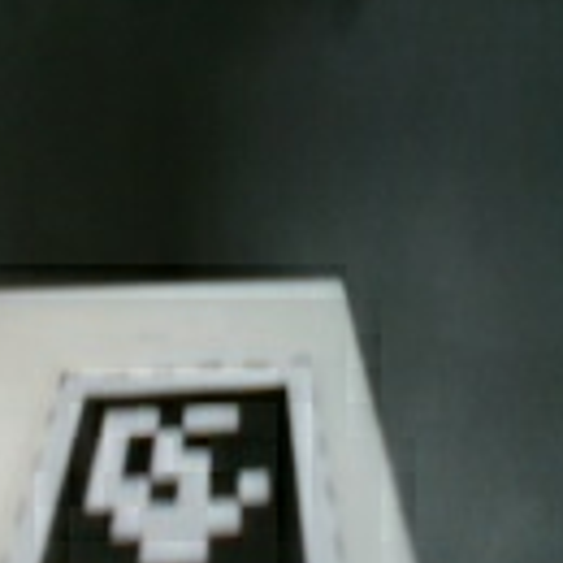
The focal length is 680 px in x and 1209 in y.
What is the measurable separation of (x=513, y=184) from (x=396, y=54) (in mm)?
28

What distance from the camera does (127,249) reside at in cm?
13.2

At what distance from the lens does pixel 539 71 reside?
0.130 m

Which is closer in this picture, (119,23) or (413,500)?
(119,23)

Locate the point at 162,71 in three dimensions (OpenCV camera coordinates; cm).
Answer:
(-2.2, -2.2, 12.5)

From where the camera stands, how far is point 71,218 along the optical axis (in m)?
0.130

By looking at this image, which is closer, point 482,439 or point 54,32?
point 54,32

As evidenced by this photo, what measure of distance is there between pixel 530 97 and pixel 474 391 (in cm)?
3.5

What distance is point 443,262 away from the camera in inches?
5.38

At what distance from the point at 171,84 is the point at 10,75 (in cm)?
2.9

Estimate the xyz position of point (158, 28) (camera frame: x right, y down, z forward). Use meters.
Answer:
(-0.023, -0.026, 0.124)

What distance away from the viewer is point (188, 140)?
0.128m

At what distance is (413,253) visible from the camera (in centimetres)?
13.6

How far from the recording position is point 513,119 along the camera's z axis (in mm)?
132

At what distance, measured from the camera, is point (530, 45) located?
5.09 inches

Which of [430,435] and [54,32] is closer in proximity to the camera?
[54,32]

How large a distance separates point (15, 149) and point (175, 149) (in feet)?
0.098

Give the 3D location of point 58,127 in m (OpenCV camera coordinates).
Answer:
(-0.042, -0.016, 0.126)

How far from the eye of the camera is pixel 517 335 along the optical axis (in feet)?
0.462

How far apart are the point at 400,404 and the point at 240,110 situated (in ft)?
0.157
